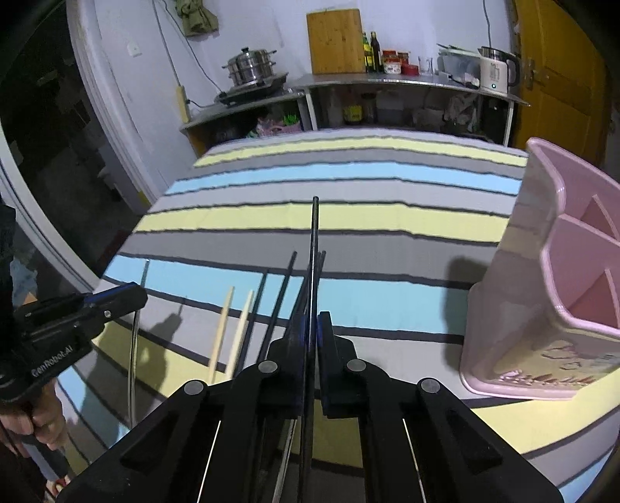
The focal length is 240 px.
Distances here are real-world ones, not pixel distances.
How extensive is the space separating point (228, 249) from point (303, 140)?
290 millimetres

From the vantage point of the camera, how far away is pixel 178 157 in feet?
3.71

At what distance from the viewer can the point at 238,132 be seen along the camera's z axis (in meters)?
1.21

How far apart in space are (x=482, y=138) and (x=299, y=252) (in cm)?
148.0

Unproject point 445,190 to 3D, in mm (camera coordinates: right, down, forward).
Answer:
(175, -88, 260)

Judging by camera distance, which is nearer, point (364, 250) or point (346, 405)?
point (346, 405)

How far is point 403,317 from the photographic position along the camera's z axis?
17.4 centimetres

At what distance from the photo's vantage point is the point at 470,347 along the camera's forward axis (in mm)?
138

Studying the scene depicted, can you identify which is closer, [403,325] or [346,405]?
[346,405]

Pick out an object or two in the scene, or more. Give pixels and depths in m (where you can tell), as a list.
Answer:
- pink holder (558, 279)
- black chopstick (315, 224): 0.164 m

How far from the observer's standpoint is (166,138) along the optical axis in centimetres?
100.3

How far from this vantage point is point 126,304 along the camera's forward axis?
0.13 m

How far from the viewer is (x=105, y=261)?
1543mm

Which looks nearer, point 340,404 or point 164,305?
point 340,404

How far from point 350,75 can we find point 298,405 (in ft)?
4.39

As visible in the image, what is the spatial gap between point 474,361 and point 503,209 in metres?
0.21

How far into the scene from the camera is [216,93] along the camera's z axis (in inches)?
49.55

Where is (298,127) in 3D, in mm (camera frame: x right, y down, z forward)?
(-45, -650, 1047)
